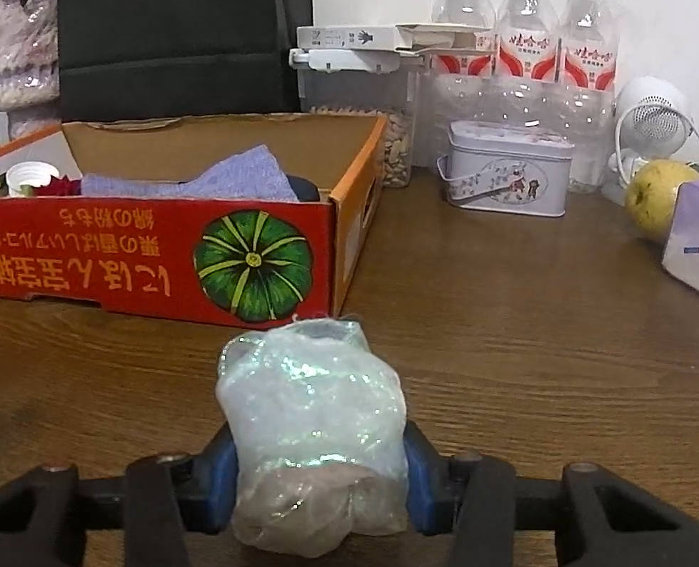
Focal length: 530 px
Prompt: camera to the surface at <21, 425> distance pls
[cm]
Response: 19.1 centimeters

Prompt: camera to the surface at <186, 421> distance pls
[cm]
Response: 20.2 centimeters

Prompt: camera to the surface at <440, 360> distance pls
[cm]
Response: 24.3 centimeters

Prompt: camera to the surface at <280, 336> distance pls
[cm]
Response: 13.6 centimeters

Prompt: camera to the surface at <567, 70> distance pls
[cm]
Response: 43.9 centimeters

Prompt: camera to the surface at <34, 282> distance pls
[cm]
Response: 27.2 centimeters

